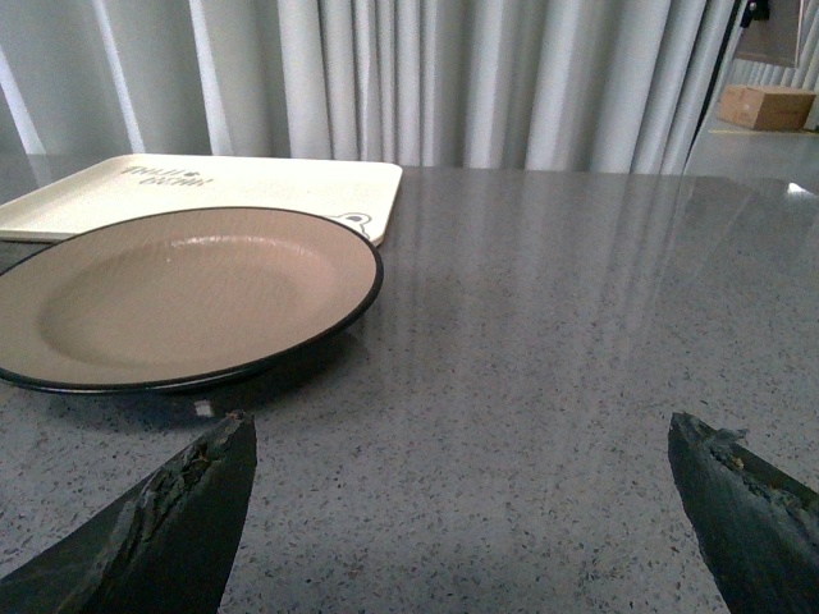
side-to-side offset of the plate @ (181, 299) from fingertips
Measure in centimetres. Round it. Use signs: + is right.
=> -16
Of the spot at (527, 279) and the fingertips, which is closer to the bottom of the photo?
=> the fingertips
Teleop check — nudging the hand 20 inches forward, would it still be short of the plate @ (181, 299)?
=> no
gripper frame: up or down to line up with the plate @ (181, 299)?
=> down
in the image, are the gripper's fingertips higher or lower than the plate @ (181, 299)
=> lower
